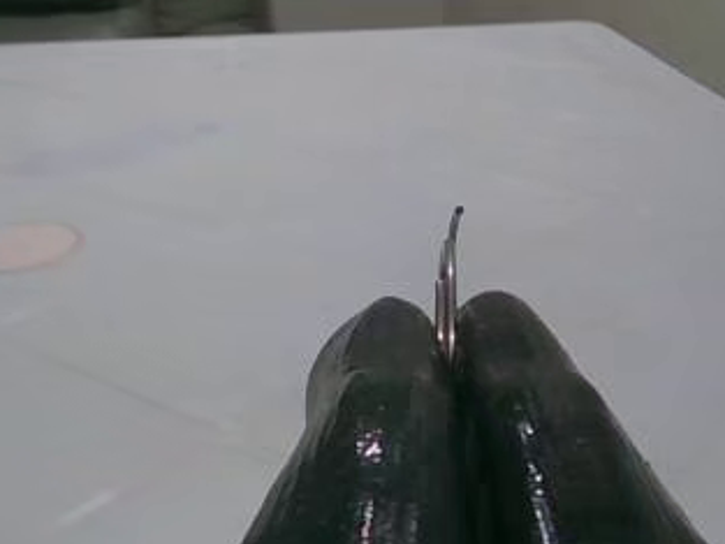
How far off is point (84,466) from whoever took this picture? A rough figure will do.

Somewhere near 0.27 m.

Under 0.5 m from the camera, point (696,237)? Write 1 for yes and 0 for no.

1

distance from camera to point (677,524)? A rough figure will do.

The camera is 0.07 m from point (677,524).

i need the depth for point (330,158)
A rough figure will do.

Close to 0.50 m.

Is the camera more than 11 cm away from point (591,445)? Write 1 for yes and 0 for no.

0

